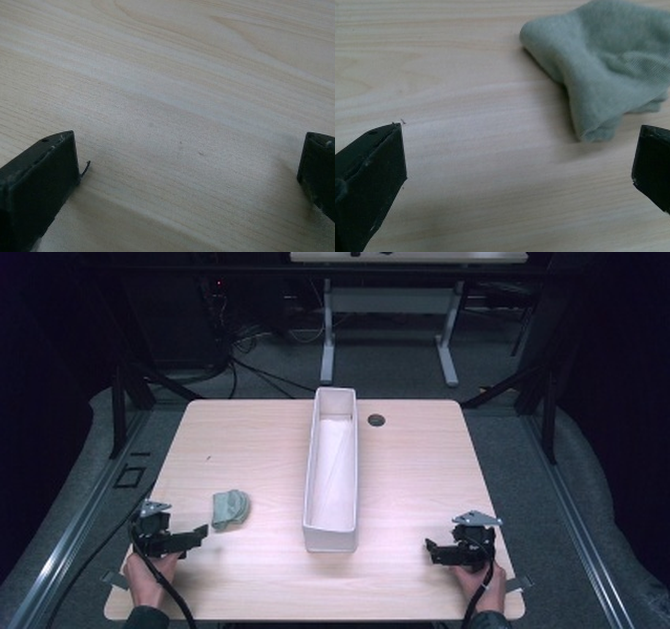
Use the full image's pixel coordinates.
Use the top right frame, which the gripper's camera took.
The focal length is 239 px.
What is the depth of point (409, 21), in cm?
17.0
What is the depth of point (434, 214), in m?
0.120
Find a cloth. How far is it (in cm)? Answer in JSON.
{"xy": [614, 59], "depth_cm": 14.3}
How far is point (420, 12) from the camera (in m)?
0.175
